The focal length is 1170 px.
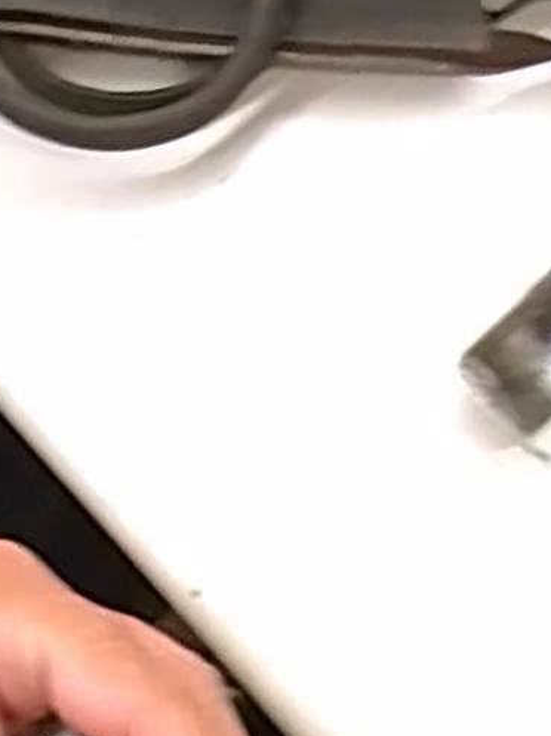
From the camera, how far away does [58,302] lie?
13.50 inches

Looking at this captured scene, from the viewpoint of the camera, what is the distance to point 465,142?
0.376 metres

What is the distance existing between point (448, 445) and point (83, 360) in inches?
4.17

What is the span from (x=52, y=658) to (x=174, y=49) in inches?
7.62

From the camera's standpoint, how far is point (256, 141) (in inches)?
14.54

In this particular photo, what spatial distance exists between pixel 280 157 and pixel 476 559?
0.435ft

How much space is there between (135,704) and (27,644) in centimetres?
2.7

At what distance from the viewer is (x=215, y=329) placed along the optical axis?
0.349m

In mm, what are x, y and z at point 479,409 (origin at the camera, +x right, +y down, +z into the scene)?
(57, 11, 337)

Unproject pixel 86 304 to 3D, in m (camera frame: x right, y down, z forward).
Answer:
(-0.056, -0.019, 0.345)

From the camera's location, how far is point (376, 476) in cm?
33.7

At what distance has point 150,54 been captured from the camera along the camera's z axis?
36.6 centimetres

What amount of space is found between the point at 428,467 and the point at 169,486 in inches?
2.85

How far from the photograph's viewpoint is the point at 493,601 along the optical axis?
323 mm

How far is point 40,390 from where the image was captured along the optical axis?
0.336m

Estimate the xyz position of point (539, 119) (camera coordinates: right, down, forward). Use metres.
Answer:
(0.087, -0.082, 0.381)

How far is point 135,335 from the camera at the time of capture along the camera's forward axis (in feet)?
1.134
